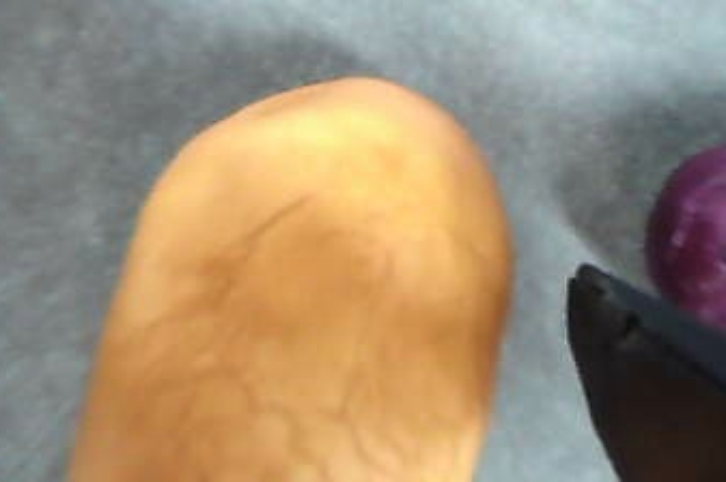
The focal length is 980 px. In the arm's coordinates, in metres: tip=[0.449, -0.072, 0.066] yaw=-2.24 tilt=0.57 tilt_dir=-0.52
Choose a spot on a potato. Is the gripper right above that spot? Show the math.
Potato: at (291, 362)
Spot straight below the gripper: (263, 302)
Offset right in the picture ≈ 0.004 m
Offset up in the picture ≈ -0.008 m
Picture right, in the arm's axes = (cos(yaw), sin(yaw)) = (cos(-2.24), sin(-2.24)) = (-0.620, -0.784)
Picture up, in the arm's axes = (-sin(yaw), cos(yaw)) = (0.784, -0.620)
Move = offset right · picture right + offset up · picture up = 0.004 · (-0.620, -0.784) + (-0.008) · (0.784, -0.620) = (-0.009, 0.002) m
New position = tip + move = (0.449, -0.072) + (-0.009, 0.002) = (0.440, -0.070) m
Length of the move = √((-0.009)² + 0.002²) = 0.009 m
Lined up (within 0.02 m)? 0.009 < 0.02, so yes
